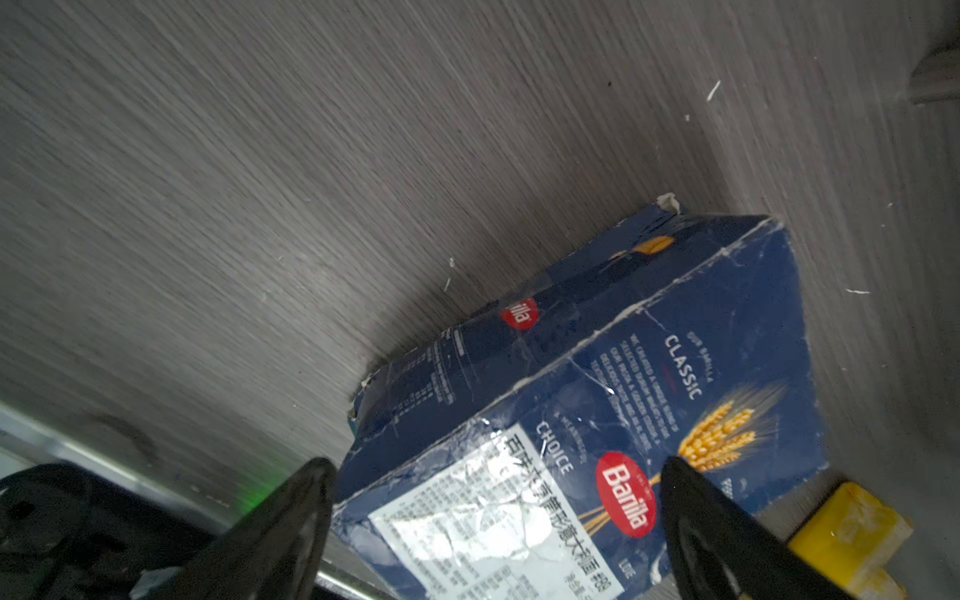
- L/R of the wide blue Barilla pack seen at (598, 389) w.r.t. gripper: right
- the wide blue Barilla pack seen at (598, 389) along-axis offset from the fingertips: 31 millimeters
